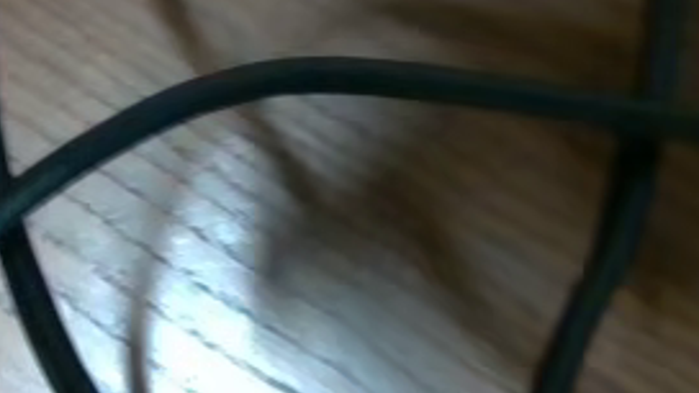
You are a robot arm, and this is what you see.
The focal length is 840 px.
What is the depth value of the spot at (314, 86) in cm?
Roughly 13.4 centimetres from the viewpoint.
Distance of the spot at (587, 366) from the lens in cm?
13.5 centimetres from the camera.
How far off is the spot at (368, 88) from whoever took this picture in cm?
It's about 13.3 centimetres away.
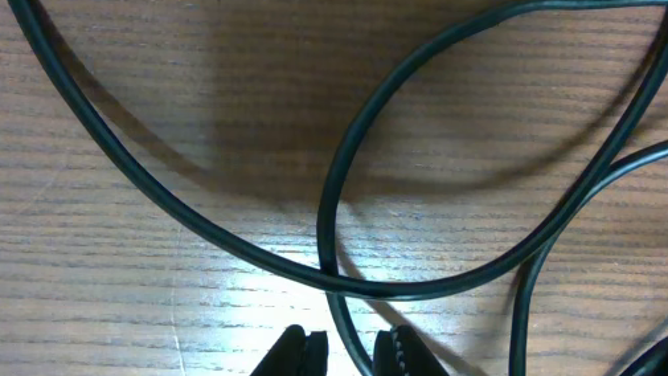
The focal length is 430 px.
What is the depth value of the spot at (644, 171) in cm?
Roughly 12.9 centimetres from the viewpoint.
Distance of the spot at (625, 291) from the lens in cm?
13.8 centimetres from the camera.
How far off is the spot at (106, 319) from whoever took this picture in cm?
It's about 12.9 centimetres away.
